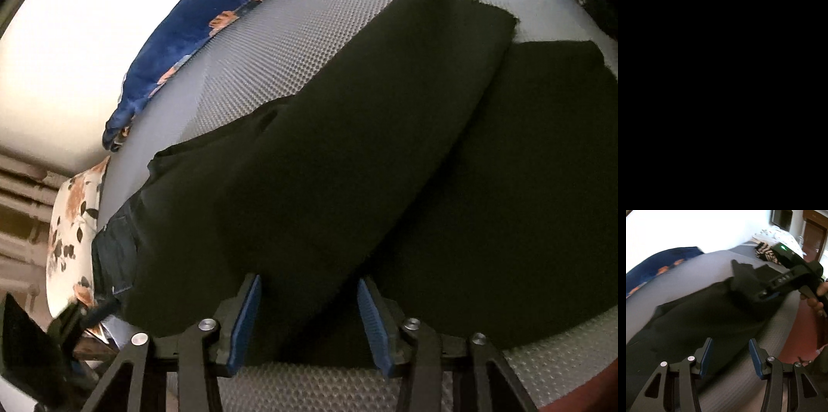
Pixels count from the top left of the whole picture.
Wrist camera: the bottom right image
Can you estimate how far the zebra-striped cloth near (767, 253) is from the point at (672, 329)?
0.771 meters
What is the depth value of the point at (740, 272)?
0.315 meters
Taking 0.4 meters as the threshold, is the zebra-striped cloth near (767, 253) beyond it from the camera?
Yes
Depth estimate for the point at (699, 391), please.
0.125 meters
